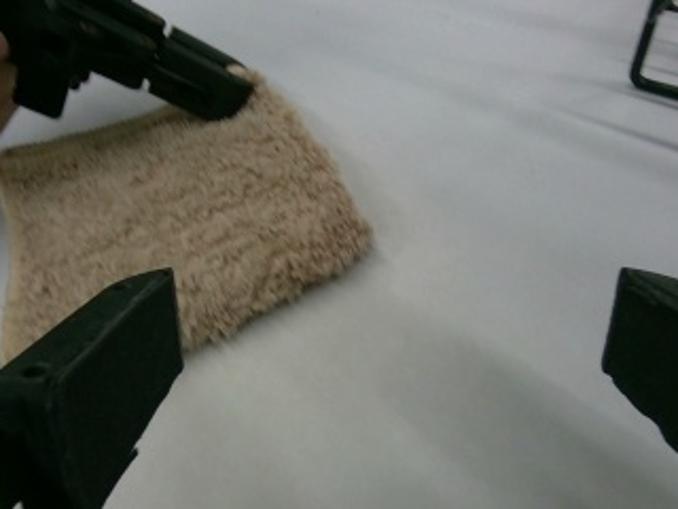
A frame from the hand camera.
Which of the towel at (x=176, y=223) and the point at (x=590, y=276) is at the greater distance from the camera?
towel at (x=176, y=223)

